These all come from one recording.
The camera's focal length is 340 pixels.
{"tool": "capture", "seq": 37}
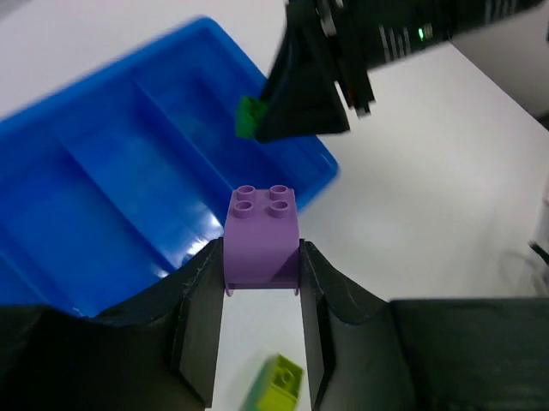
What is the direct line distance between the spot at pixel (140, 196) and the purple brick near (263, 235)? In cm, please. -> roughly 23.4 centimetres
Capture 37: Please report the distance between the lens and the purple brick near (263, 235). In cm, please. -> roughly 13.9 centimetres
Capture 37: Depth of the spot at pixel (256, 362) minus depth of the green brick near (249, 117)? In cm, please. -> roughly 5.8 centimetres
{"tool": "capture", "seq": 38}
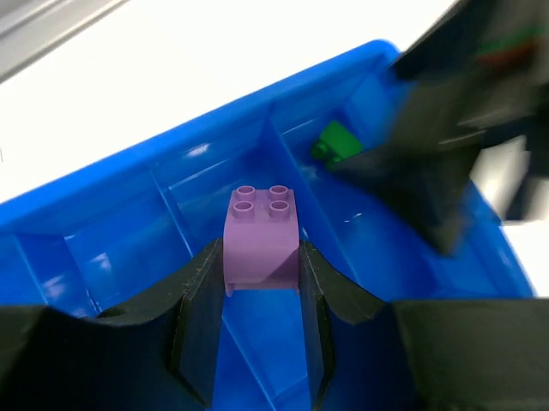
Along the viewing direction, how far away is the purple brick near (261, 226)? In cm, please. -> roughly 14.2 centimetres
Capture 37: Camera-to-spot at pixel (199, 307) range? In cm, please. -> roughly 9.4 centimetres
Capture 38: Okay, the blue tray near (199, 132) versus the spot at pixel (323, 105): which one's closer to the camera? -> the blue tray near (199, 132)
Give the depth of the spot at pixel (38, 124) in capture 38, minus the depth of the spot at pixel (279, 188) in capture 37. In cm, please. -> 8.4 centimetres
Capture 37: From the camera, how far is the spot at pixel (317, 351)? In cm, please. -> roughly 8.2 centimetres
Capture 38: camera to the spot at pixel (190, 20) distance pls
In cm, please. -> roughly 27.6 centimetres
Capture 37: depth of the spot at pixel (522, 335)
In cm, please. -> roughly 3.2 centimetres
